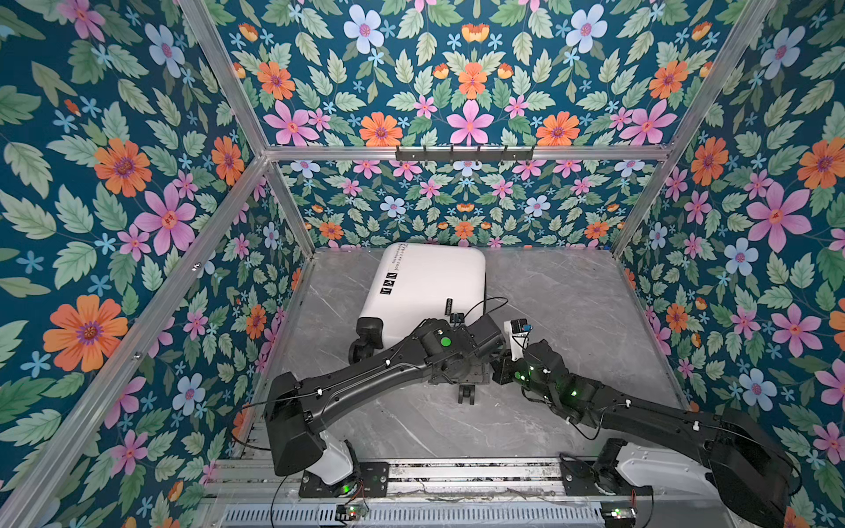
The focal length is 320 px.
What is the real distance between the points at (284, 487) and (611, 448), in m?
0.728
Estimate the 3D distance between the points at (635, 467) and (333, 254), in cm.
109.6
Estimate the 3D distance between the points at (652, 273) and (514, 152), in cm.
61.0
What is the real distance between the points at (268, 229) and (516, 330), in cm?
82.3
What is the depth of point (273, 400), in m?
0.428
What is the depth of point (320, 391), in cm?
42.3
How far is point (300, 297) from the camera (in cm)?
110.6
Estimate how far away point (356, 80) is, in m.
0.804
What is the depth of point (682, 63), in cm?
78.3
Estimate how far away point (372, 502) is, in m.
0.724
